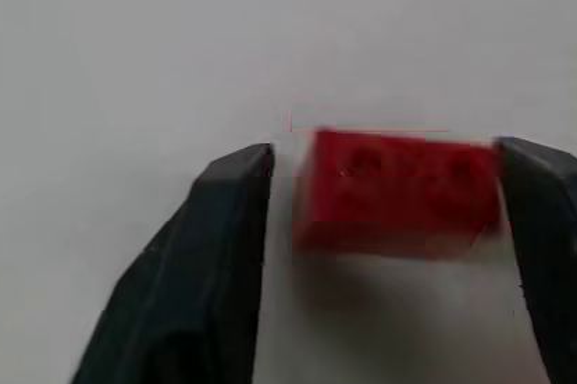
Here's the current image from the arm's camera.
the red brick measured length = 0.03 m.
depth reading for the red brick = 0.09 m.
